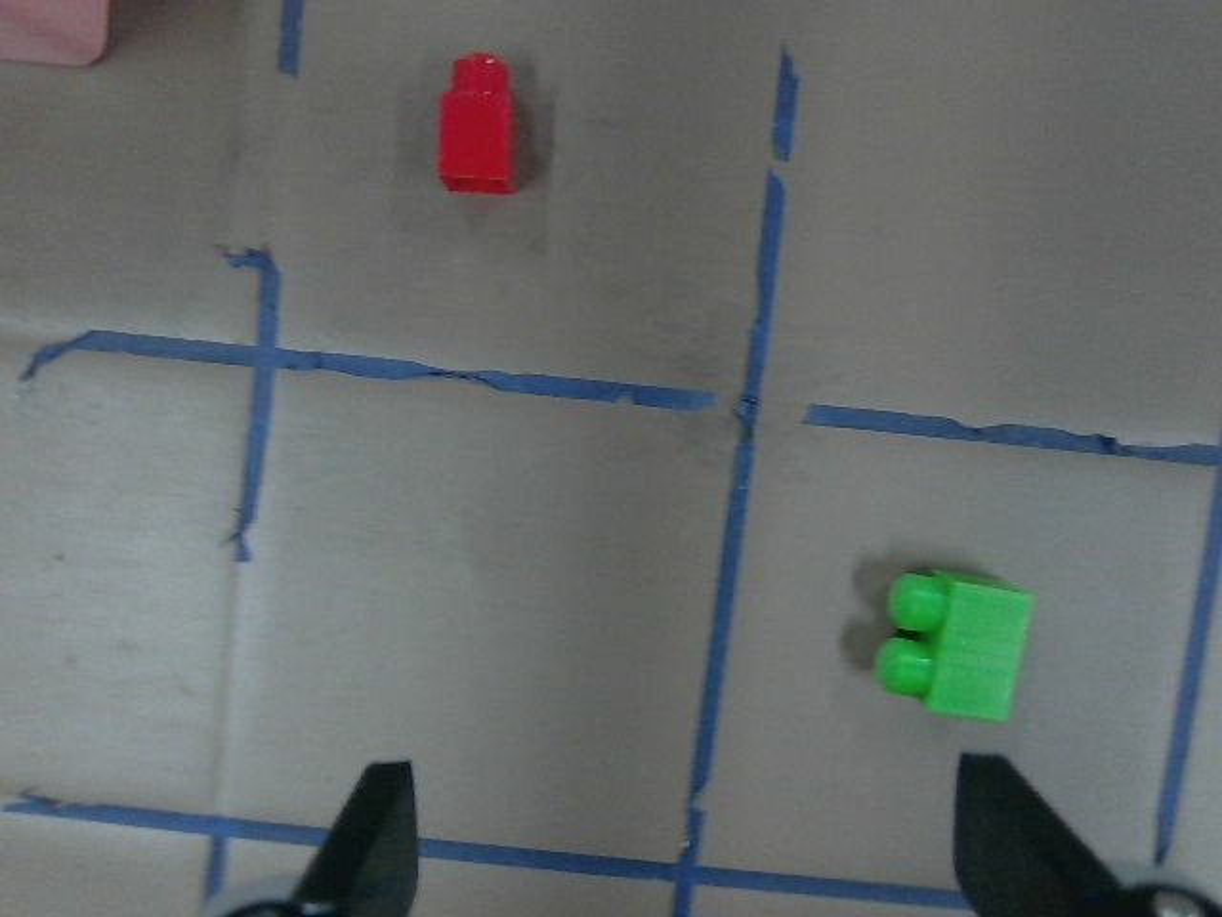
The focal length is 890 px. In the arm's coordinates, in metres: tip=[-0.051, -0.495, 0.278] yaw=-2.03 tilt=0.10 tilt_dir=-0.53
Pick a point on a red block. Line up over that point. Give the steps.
Red block: pixel (478, 106)
Where the gripper would land: (638, 566)
Error right in the picture: about -0.067 m
Error up in the picture: about 0.214 m
Picture right, in the arm's axes = (cos(yaw), sin(yaw)) = (cos(-2.03), sin(-2.03)) = (-0.443, -0.896)
Picture up, in the arm's axes = (-sin(yaw), cos(yaw)) = (0.896, -0.443)
Move = error right * picture right + error up * picture up = -0.067 * (-0.443, -0.896) + 0.214 * (0.896, -0.443) = (0.221, -0.035) m
Target = tip + move = (-0.051, -0.495) + (0.221, -0.035) = (0.170, -0.530) m
Length of the move = sqrt(0.221^2 + (-0.035)^2) = 0.224 m
Lined up before the move (within 0.02 m)? 0.224 >= 0.02, so no
